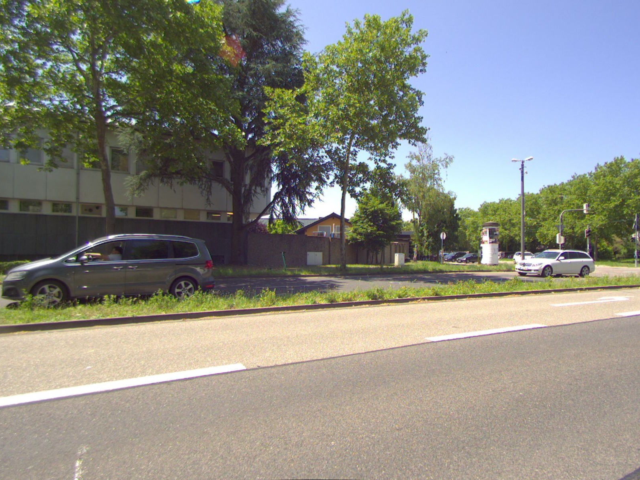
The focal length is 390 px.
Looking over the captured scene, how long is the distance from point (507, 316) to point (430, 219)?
122 ft

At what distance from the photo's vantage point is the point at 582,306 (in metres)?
9.65

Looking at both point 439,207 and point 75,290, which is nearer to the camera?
point 75,290

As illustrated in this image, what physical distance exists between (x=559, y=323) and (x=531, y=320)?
1.61 feet

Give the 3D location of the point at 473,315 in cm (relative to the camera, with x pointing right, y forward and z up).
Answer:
(324, 830, -152)

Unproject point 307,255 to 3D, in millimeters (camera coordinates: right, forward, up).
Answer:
(-1070, 32984, -1267)

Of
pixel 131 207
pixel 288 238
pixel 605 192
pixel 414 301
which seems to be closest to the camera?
pixel 414 301

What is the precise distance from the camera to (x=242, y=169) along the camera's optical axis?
28.4 m

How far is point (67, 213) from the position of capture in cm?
2359

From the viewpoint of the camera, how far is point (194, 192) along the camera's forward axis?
87.7ft

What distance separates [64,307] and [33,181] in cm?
1908

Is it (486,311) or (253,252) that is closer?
(486,311)

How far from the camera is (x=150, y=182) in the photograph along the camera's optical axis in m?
25.3

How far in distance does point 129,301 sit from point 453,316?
6849 mm

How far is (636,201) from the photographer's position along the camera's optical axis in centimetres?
5625

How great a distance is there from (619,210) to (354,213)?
1848 inches

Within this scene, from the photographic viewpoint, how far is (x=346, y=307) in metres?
9.22

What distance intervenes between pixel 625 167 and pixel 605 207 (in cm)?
623

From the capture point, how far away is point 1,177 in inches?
853

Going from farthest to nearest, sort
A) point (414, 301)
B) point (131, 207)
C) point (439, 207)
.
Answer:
point (439, 207), point (131, 207), point (414, 301)

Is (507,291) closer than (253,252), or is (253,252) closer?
(507,291)

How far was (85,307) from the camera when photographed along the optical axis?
25.4 ft

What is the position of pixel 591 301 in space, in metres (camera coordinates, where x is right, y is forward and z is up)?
(7.34, 10.62, -1.60)
